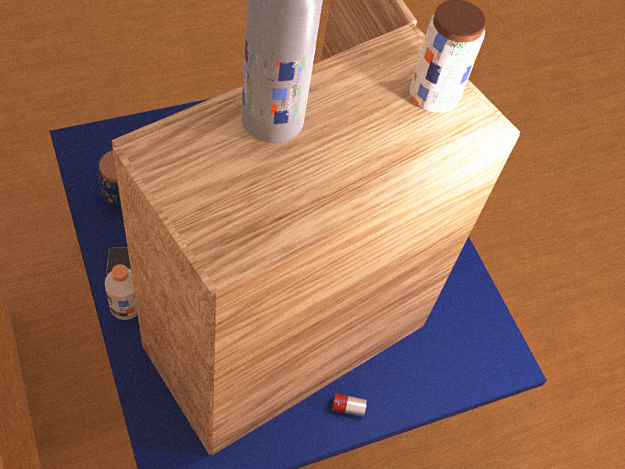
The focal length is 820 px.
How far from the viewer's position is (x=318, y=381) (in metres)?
1.547

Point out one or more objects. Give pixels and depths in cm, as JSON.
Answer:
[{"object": "bottle", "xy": [121, 292], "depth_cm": 154.6}, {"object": "jar", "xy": [448, 55], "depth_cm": 108.5}, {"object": "battery", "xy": [349, 405], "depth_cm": 155.1}]

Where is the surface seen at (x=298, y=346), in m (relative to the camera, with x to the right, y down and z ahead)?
(-0.023, 0.181, 1.317)

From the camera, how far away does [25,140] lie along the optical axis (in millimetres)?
2802

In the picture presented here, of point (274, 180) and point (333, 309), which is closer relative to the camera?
point (274, 180)

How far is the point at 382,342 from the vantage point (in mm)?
1605

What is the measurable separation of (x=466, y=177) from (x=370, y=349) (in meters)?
0.519

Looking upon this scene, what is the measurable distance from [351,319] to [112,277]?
479 mm

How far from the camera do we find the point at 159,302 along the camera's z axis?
4.166 ft

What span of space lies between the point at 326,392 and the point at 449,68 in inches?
29.13

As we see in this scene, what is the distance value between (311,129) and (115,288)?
0.601 metres

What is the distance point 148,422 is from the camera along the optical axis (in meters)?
1.522

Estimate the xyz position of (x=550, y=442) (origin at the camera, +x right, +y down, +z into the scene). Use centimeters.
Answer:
(70.5, 61.4, 242.1)

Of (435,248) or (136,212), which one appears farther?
(435,248)

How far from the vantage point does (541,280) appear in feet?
8.945

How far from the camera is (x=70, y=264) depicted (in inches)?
100.91

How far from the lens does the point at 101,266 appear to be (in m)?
1.687

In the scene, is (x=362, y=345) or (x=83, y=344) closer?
(x=362, y=345)
